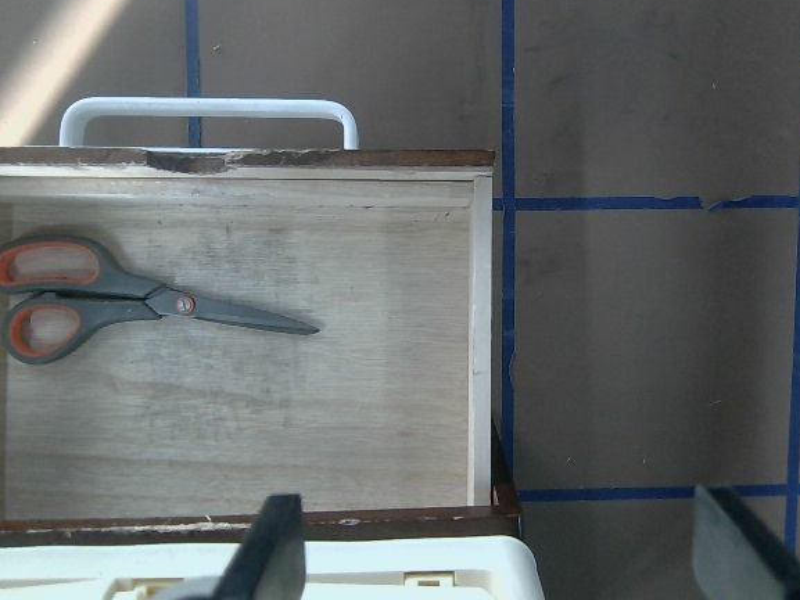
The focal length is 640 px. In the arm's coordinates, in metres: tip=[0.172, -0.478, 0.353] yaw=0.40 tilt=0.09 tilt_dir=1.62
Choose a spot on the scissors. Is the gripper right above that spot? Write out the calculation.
Scissors: pixel (90, 295)
Spot straight below the gripper: (458, 355)
Offset right in the picture ≈ -0.220 m
Offset up in the picture ≈ 0.042 m
Picture right, in the arm's axes = (cos(yaw), sin(yaw)) = (cos(0.40), sin(0.40)) = (0.921, 0.389)
Picture up, in the arm's axes = (-sin(yaw), cos(yaw)) = (-0.389, 0.921)
Move = offset right × picture right + offset up × picture up = -0.220 × (0.921, 0.389) + 0.042 × (-0.389, 0.921) = (-0.219, -0.047) m
Goal = tip + move = (0.172, -0.478) + (-0.219, -0.047) = (-0.047, -0.525) m
Length of the move = √((-0.219)² + (-0.047)²) = 0.224 m
Lined up (within 0.02 m)? 0.224 ≥ 0.02, so no
